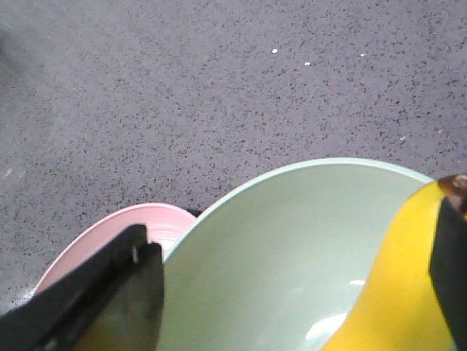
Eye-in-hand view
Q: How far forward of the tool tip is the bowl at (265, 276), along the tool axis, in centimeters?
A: About 13.1 cm along the axis.
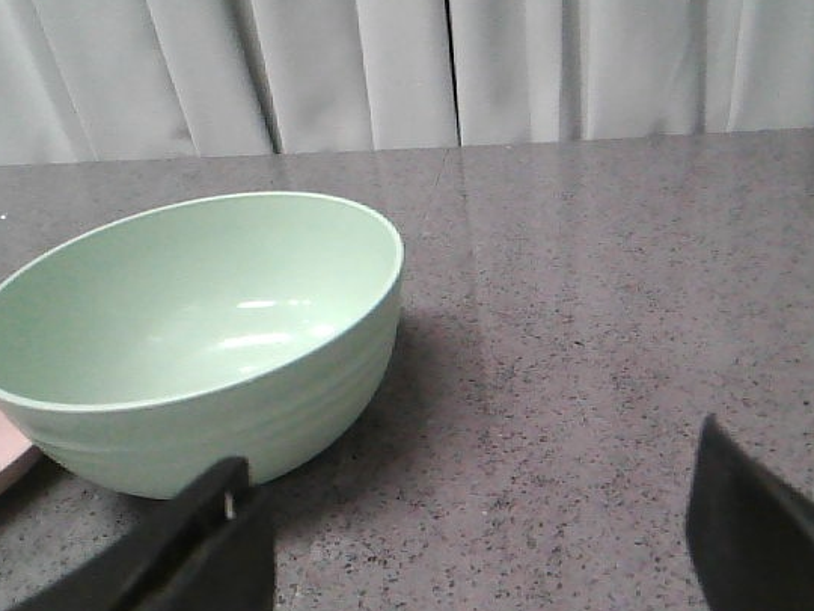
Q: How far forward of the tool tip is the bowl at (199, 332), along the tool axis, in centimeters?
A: About 30.9 cm along the axis.
